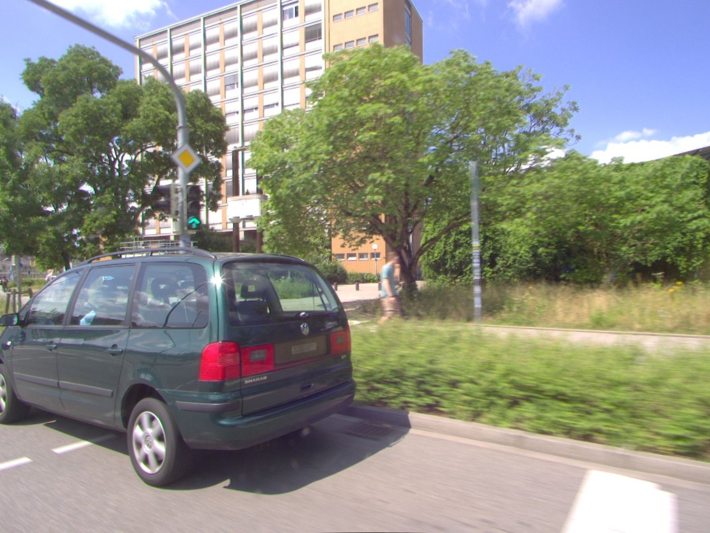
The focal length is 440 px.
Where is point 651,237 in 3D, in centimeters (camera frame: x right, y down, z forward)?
(1068, -99, 1534)

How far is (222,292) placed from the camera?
5.13 metres

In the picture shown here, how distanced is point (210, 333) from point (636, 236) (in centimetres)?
1635

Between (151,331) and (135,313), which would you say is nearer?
(151,331)

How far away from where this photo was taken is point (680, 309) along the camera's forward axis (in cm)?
958

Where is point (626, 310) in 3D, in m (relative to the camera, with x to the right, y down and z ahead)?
(6.18, 0.97, 9.66)

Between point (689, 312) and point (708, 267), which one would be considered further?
point (708, 267)

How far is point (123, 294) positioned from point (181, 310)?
1.29 meters

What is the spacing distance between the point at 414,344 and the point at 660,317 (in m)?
7.24

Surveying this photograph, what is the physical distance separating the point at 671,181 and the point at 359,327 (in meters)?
16.3

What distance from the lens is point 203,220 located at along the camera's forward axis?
8249 mm

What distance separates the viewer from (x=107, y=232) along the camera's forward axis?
36339 mm

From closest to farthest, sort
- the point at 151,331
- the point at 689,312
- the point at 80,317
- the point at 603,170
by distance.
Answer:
the point at 151,331, the point at 80,317, the point at 689,312, the point at 603,170

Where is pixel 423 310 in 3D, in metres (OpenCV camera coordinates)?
(2.09, 1.28, 13.23)

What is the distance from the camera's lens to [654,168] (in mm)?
12794

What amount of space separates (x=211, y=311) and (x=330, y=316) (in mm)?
1128

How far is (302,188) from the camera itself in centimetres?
1058

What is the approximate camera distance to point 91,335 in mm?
3746

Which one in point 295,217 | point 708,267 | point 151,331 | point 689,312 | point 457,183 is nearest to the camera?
point 151,331

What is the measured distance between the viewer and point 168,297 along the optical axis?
334cm

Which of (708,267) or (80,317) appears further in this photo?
(708,267)

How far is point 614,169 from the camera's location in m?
14.5

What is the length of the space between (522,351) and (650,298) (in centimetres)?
837
